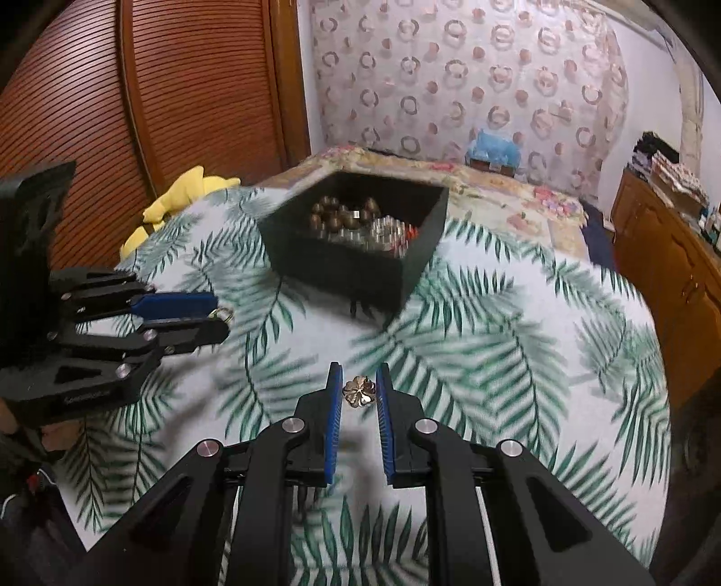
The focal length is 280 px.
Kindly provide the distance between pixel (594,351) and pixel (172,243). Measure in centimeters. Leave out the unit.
50.4
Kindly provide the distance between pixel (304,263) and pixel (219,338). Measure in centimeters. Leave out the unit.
9.6
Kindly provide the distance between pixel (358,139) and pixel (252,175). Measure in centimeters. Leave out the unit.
122.8
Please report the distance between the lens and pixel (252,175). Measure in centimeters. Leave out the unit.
113.9
